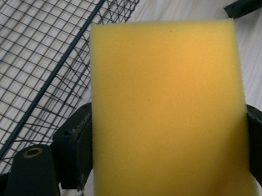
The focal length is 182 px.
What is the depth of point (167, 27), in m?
0.082
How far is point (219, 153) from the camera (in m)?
0.077
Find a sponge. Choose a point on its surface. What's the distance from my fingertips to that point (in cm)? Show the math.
Where the fingertips would meet: at (164, 112), depth ~ 11.4 cm
Sponge: at (166, 112), depth ~ 7.8 cm
Forward = object depth - fingertip depth = 7.8 - 11.4 = -3.6 cm
Right of the fingertips ~ -0.2 cm
Down from the fingertips ~ -0.2 cm
Straight-line distance = sqrt(forward**2 + right**2 + down**2) = sqrt((-3.6)**2 + (-0.2)**2 + (-0.2)**2) = 3.6 cm
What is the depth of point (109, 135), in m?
0.077
